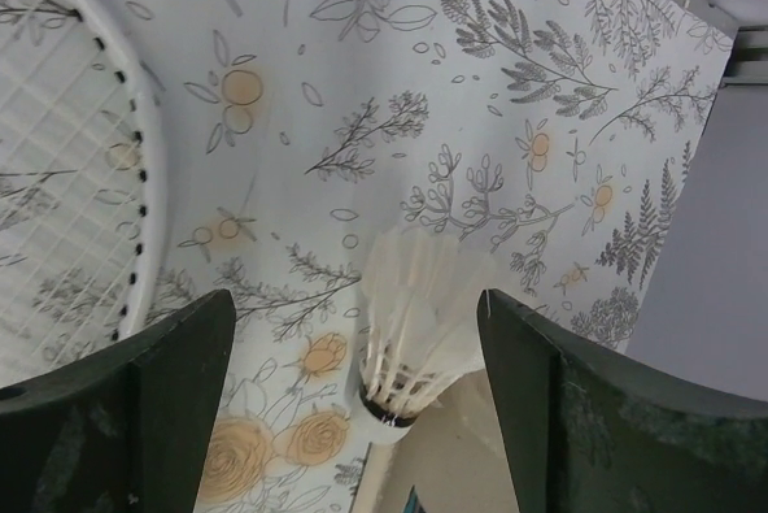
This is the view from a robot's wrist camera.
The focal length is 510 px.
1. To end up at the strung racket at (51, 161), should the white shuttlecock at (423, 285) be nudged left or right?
Left
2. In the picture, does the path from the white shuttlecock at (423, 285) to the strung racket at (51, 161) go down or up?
Up
